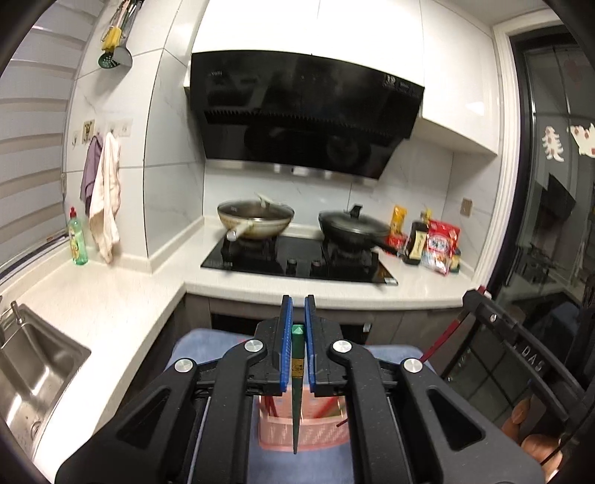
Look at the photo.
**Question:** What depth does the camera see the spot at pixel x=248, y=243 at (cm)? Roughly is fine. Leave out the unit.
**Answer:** 95

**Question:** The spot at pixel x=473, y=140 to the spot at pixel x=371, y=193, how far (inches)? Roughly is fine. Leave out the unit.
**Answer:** 25

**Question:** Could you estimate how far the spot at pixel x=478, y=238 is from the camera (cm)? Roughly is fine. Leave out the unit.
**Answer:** 93

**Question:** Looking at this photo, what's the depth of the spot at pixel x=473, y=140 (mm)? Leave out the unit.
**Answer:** 727

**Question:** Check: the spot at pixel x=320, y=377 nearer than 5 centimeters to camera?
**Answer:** No

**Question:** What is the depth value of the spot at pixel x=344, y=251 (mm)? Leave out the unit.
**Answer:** 991

